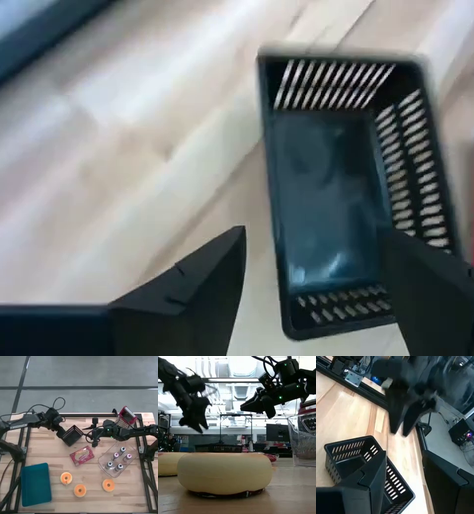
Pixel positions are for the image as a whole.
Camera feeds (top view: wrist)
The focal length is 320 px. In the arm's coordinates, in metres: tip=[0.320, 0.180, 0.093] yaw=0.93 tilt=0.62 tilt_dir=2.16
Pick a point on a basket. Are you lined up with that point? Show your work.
Basket: at (351, 197)
Where the gripper would land if lowered straight down: (277, 243)
Error right in the image ≈ 0.063 m
Error up in the image ≈ 0.034 m
Image right, in the arm's axes = (cos(yaw), sin(yaw)) = (cos(0.93), sin(0.93)) = (0.598, 0.802)
Image up, in the arm's axes = (-sin(yaw), cos(yaw)) = (-0.802, 0.598)
Move = error right × image right + error up × image up = 0.063 × (0.598, 0.802) + 0.034 × (-0.802, 0.598) = (0.010, 0.071) m
Goal = tip + move = (0.320, 0.180) + (0.010, 0.071) = (0.330, 0.251) m
Distance to move = √(0.010² + 0.071²) = 0.072 m
Lined up (within 0.02 m)? 0.072 ≥ 0.02, so no
